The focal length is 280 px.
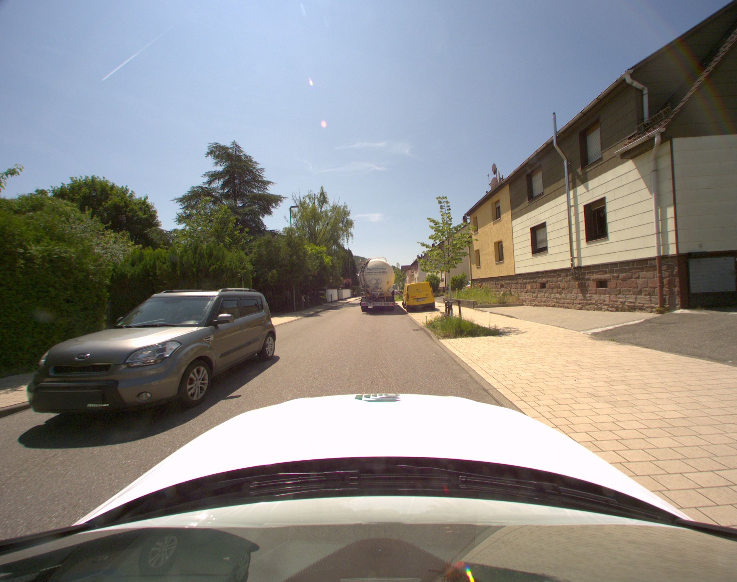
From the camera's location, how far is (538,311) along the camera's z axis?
1206 cm

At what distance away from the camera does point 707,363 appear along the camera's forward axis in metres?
4.46

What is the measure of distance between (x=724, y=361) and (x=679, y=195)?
17.8 ft

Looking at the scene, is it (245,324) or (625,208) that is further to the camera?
(625,208)

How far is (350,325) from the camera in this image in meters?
12.3

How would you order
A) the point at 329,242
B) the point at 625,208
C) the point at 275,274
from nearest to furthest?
the point at 625,208 < the point at 275,274 < the point at 329,242

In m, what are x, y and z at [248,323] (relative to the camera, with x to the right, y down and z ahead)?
(-2.45, 0.66, 5.38)

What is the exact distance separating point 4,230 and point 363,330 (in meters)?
9.08

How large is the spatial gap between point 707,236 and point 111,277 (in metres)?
15.7

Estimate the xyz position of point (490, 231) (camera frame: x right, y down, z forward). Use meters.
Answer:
(8.47, -4.14, 19.96)

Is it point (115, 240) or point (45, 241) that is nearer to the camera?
point (45, 241)

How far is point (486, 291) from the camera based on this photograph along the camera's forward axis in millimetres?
18956

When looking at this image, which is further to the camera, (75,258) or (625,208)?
(625,208)

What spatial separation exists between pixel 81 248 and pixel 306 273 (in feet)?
51.0

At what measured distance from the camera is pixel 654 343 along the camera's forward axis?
586 cm

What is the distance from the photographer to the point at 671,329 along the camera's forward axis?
21.0ft

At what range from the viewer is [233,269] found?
12555 millimetres

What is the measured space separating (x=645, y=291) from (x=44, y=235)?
15.7 metres

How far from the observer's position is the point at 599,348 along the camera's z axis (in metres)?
5.89

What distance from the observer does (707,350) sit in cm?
506

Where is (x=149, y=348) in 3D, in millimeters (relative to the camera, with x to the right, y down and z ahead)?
(-2984, 781, 3670)

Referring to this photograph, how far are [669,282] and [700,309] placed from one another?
937mm

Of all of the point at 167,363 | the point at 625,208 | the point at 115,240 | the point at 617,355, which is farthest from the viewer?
the point at 115,240
